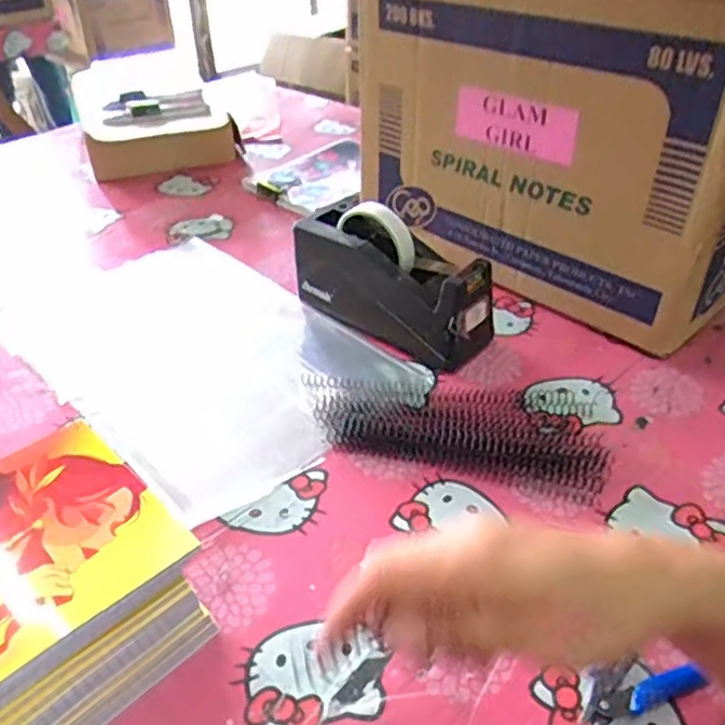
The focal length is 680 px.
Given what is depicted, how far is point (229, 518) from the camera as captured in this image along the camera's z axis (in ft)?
1.66

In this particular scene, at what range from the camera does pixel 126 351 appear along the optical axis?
26.50 inches

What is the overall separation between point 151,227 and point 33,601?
608 millimetres

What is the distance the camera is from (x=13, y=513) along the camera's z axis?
40.6 cm

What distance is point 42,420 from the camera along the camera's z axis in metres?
0.59

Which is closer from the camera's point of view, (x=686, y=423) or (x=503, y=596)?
(x=503, y=596)

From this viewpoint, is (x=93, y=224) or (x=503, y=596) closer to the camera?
(x=503, y=596)

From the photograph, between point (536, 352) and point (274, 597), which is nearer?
point (274, 597)

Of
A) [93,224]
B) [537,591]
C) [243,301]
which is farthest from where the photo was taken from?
[93,224]

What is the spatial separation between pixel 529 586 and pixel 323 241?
476mm

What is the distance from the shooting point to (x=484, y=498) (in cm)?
51.7

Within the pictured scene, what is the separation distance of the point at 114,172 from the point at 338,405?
0.61 meters

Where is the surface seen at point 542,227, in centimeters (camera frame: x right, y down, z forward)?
(17.9, -13.5, 67.9)

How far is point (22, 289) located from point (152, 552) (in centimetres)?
49.4

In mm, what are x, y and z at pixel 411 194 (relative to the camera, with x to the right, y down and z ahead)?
(57, -194, 791)

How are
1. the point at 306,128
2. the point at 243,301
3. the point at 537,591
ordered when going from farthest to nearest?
the point at 306,128 > the point at 243,301 > the point at 537,591

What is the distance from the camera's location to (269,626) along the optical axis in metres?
0.44

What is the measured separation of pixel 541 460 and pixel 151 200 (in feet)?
2.19

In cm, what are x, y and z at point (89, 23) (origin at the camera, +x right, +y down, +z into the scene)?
(-90.9, -112.8, 227.0)

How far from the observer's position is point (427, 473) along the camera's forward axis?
53.6 cm

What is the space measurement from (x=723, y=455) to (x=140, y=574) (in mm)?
451

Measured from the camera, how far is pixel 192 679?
1.350 ft

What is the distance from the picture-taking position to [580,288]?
2.197 feet
